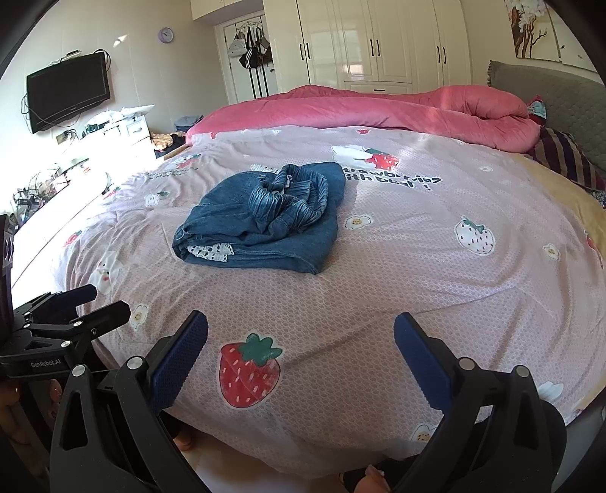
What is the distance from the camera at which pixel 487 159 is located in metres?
0.404

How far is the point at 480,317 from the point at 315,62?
288.8 centimetres

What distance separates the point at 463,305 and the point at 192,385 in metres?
0.244

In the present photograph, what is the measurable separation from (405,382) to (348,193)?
0.274 m

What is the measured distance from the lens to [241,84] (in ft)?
9.167

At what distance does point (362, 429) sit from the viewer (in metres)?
0.122

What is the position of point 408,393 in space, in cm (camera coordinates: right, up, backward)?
(7.5, -10.0, -12.6)

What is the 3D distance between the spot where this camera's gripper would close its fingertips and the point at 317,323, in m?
0.054

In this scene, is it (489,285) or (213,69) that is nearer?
(489,285)

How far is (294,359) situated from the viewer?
158mm

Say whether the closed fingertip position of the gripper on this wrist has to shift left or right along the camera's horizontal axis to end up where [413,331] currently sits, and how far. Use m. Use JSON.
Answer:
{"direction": "right", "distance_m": 0.046}

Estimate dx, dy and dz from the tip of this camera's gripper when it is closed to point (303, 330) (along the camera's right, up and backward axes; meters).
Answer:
(0.001, -0.026, -0.046)

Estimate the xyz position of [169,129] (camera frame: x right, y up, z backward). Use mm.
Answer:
(-1435, 1315, -2007)

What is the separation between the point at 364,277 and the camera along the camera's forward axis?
0.673 ft

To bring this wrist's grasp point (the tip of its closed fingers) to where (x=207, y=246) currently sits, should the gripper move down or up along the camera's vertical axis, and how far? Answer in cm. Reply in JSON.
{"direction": "up", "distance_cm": 4.0}

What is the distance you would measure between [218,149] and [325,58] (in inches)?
90.27

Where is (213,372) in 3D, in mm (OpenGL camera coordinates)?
(-73, -102, -164)

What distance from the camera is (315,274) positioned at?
0.219 metres

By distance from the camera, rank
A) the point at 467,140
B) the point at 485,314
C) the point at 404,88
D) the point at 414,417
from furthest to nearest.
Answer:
the point at 404,88 > the point at 467,140 > the point at 485,314 > the point at 414,417

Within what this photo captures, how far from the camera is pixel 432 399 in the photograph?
6.1cm

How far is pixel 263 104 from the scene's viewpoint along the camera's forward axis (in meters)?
0.851

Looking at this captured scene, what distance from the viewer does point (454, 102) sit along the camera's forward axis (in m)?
0.719

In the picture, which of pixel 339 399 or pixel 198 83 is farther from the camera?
pixel 198 83

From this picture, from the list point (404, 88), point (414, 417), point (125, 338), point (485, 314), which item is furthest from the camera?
point (404, 88)

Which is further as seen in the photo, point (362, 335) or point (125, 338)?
point (125, 338)

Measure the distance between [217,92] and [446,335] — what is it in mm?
3704

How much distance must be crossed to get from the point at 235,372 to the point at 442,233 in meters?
0.259
